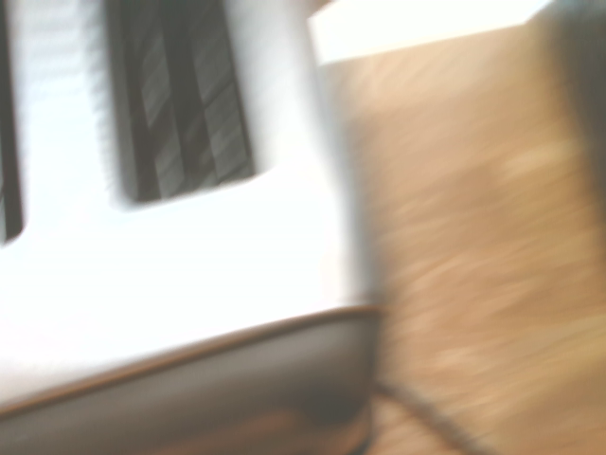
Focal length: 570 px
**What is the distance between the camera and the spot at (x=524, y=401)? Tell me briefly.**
Roughly 29.3 centimeters from the viewpoint.

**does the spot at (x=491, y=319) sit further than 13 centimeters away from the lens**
yes

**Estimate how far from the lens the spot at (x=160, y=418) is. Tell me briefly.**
The spot at (x=160, y=418) sits about 13.6 centimeters away.

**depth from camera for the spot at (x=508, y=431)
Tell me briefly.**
28.7 centimeters or so.

